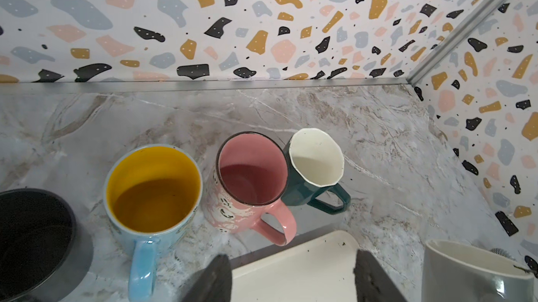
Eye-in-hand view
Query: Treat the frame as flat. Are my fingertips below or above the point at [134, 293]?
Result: The fingertips appear above the point at [134, 293] in the frame.
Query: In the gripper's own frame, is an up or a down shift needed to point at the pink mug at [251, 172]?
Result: In the gripper frame, the vertical direction toward the pink mug at [251, 172] is down.
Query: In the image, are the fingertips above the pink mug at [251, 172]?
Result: No.
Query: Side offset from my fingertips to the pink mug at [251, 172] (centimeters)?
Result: Estimate: 5.8 centimeters left.
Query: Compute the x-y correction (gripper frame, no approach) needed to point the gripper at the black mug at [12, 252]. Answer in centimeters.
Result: Move the gripper 28.3 centimeters left and 14.0 centimeters down.
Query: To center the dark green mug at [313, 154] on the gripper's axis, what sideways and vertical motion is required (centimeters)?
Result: It's 3.2 centimeters right and 13.1 centimeters down.
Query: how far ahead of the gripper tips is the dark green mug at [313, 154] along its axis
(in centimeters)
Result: Roughly 26.8 centimeters.
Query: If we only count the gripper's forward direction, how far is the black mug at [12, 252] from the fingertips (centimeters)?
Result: Roughly 12.0 centimeters ahead of the tips.
